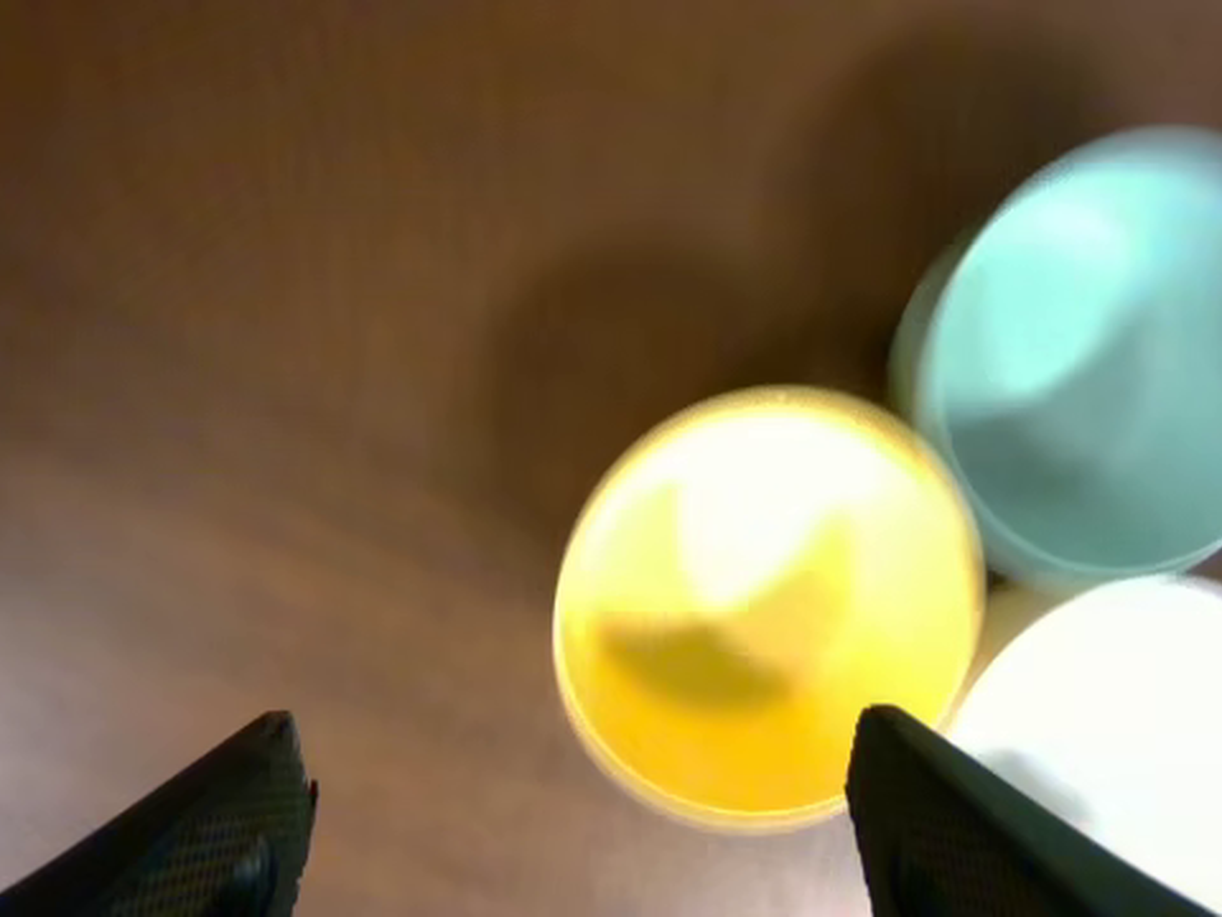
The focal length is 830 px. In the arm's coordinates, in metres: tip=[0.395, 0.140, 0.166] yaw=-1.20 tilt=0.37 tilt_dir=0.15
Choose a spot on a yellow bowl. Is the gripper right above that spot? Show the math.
Yellow bowl: pixel (770, 584)
Spot straight below the gripper: (538, 514)
Offset right in the image ≈ 0.078 m
Offset up in the image ≈ -0.024 m
Image right, in the arm's axes = (cos(yaw), sin(yaw)) = (cos(-1.20), sin(-1.20)) = (0.362, -0.932)
Image up, in the arm's axes = (-sin(yaw), cos(yaw)) = (0.932, 0.362)
Move = offset right × image right + offset up × image up = 0.078 × (0.362, -0.932) + (-0.024) × (0.932, 0.362) = (0.006, -0.081) m
Goal = tip + move = (0.395, 0.140) + (0.006, -0.081) = (0.401, 0.059) m
Length of the move = √(0.006² + (-0.081)²) = 0.081 m
Lined up (within 0.02 m)? 0.081 ≥ 0.02, so no
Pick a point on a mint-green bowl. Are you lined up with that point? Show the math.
Mint-green bowl: pixel (1121, 352)
Spot straight below the gripper: (538, 514)
Offset right in the image ≈ 0.195 m
Offset up in the image ≈ 0.055 m
Image right, in the arm's axes = (cos(yaw), sin(yaw)) = (cos(-1.20), sin(-1.20)) = (0.362, -0.932)
Image up, in the arm's axes = (-sin(yaw), cos(yaw)) = (0.932, 0.362)
Move = offset right × image right + offset up × image up = 0.195 × (0.362, -0.932) + 0.055 × (0.932, 0.362) = (0.122, -0.162) m
Goal = tip + move = (0.395, 0.140) + (0.122, -0.162) = (0.517, -0.022) m
Length of the move = √(0.122² + (-0.162)²) = 0.203 m
Lined up (within 0.02 m)? 0.203 ≥ 0.02, so no
